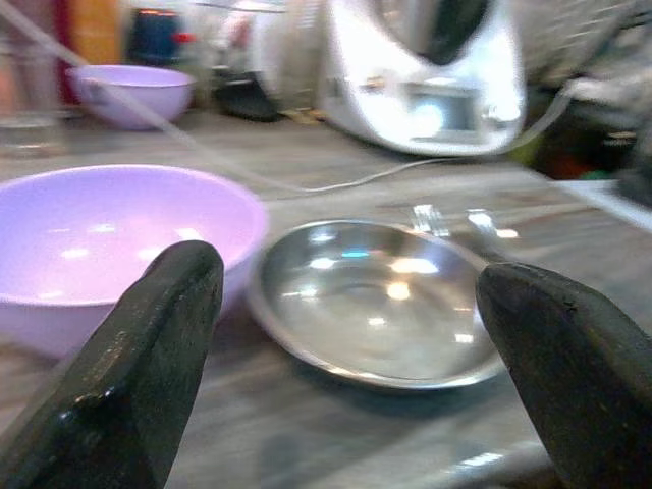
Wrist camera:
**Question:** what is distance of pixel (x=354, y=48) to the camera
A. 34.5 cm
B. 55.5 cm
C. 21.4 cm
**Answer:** B.

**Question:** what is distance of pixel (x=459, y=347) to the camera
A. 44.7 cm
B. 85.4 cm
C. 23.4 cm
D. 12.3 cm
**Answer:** C.

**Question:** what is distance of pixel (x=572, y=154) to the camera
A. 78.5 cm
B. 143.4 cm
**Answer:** A.

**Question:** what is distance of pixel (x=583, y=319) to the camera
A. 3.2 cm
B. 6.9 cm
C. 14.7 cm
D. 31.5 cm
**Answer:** B.

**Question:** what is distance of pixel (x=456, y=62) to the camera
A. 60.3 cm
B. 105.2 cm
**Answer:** A.

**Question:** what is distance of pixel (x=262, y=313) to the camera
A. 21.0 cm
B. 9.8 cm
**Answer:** A.

